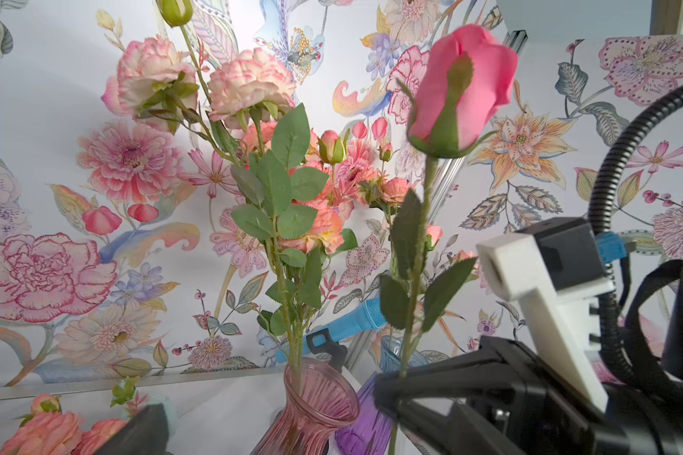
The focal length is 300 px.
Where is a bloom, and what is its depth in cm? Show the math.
Pixel: (33, 279)
Edges: (33, 236), (38, 322)
Apparent size = sqrt((38 - 33)^2 + (322 - 236)^2) = 86 px
True size: about 11.9 cm
Depth = focal length * true size / apparent size = 300 * 11.9 / 86 = 41.5 cm
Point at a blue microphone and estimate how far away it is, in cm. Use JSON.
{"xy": [366, 318], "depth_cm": 48.5}
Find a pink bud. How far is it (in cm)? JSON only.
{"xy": [103, 221], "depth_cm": 41.0}
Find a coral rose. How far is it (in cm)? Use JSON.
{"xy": [47, 438], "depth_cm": 26.8}
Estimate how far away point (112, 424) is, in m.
0.309
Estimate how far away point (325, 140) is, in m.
0.309
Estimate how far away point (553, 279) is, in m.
0.149
